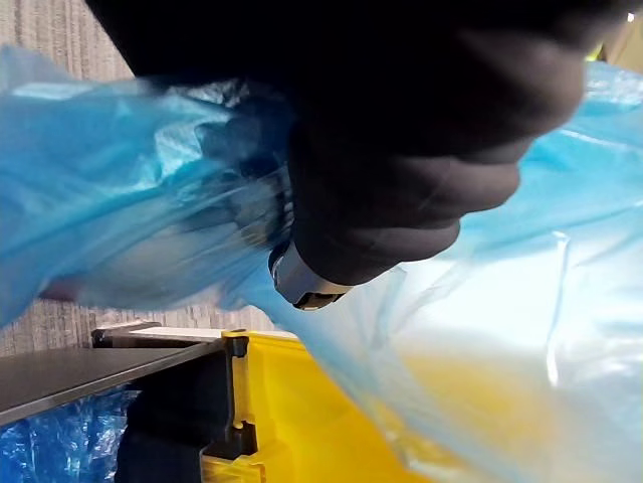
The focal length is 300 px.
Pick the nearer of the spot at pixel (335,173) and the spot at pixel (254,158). The spot at pixel (335,173)
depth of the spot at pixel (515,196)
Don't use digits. One hundred thirty-nine millimetres
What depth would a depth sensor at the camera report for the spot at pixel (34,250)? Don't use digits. One hundred four millimetres
